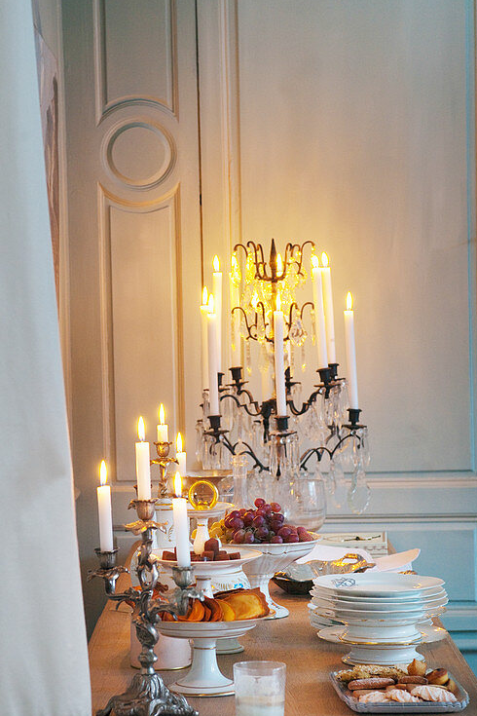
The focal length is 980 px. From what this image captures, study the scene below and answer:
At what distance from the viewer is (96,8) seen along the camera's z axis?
3296 mm

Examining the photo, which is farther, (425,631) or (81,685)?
(425,631)

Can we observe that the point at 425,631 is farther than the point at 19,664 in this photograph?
Yes

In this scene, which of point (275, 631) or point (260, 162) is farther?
point (260, 162)

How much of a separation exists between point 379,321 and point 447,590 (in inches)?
36.3

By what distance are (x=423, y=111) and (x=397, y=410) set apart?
101 centimetres

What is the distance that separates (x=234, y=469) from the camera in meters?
2.65

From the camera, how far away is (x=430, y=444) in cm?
330

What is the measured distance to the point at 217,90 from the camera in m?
3.31

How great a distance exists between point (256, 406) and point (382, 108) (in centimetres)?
133

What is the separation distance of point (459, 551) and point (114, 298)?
4.70ft

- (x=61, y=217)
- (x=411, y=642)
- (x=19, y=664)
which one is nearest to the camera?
(x=19, y=664)

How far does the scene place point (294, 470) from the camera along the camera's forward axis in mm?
2292

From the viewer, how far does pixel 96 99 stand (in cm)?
330

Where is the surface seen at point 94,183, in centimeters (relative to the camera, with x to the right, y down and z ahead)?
(-49, -59, 331)

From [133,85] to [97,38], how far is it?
0.19m

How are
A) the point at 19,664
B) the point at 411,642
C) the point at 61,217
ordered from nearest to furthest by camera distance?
1. the point at 19,664
2. the point at 411,642
3. the point at 61,217

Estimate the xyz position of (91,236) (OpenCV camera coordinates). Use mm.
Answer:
(-494, -410, 3305)

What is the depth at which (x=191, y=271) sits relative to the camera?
3306 millimetres

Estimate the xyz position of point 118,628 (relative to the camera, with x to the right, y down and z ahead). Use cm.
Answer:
(-27, 61, 220)

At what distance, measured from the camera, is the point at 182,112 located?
331 centimetres

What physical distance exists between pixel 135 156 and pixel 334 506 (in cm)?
135

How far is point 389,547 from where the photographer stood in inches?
109
